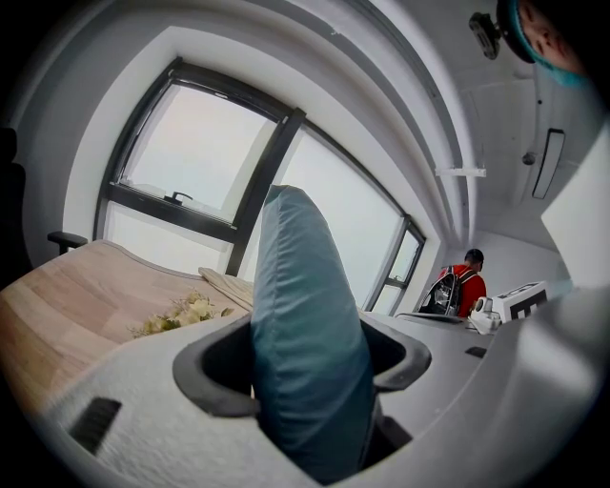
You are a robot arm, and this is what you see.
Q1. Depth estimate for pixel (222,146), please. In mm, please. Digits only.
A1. 694

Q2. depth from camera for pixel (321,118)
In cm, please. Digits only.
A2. 76.6

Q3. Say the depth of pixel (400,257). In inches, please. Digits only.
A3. 73.8

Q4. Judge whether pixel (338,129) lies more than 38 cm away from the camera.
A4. yes

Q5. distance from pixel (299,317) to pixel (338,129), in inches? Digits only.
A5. 43.9

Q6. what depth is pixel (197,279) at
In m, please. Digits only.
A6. 0.466

